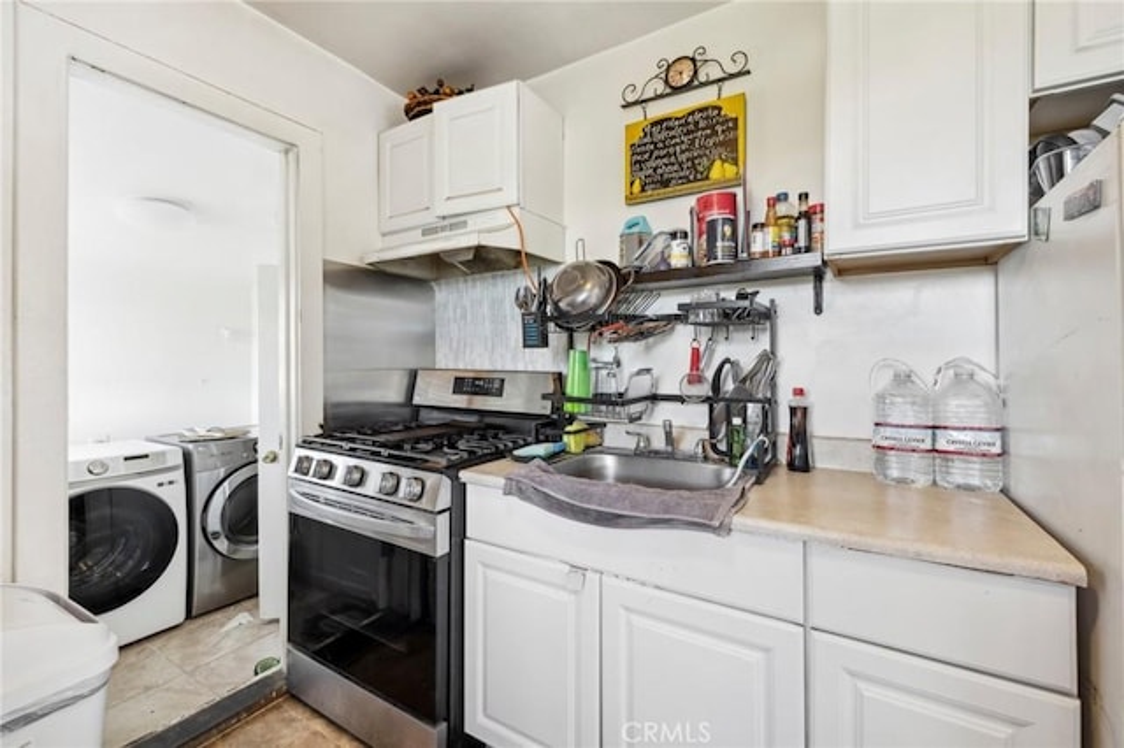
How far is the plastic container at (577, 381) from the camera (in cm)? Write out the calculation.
Opposite edges: (579, 348), (577, 414)
True span ≈ 24.4 cm
Apparent span = √((579 - 577)² + (414 - 348)²) = 66 px
Focal length ≈ 470 px
Distance = focal length · true span / apparent span = 470 · 24.4 / 66 = 173.8 cm
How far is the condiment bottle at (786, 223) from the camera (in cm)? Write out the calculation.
Opposite edges: (783, 191), (786, 255)
True span ≈ 19.2 cm
Apparent span = √((786 - 783)² + (255 - 191)²) = 64 px
Distance = focal length · true span / apparent span = 470 · 19.2 / 64 = 141.0 cm
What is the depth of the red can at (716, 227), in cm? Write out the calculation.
Opposite edges: (715, 190), (716, 263)
True span ≈ 23.3 cm
Apparent span = √((716 - 715)² + (263 - 190)²) = 73 px
Distance = focal length · true span / apparent span = 470 · 23.3 / 73 = 150.0 cm
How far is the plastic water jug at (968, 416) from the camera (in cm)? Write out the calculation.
Opposite edges: (967, 358), (966, 489)
True span ≈ 33.9 cm
Apparent span = √((967 - 966)² + (489 - 358)²) = 131 px
Distance = focal length · true span / apparent span = 470 · 33.9 / 131 = 121.6 cm
